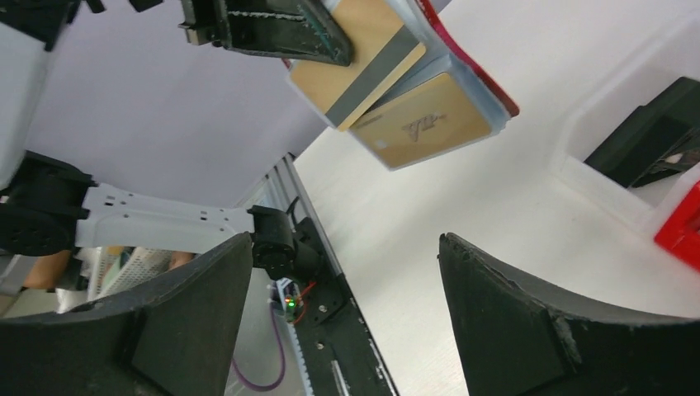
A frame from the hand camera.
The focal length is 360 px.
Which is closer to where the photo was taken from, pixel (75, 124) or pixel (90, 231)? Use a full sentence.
Checking pixel (75, 124) against pixel (90, 231), the one with less depth is pixel (90, 231).
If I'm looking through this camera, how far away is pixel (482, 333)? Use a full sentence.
From where the picture was taken, pixel (482, 333) is about 4 inches away.
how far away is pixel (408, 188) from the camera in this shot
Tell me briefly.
The camera depth at pixel (408, 188) is 22 inches.
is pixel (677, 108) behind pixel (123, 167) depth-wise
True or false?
False.
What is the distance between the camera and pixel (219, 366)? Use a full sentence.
The estimated depth of pixel (219, 366) from the camera is 4 inches.
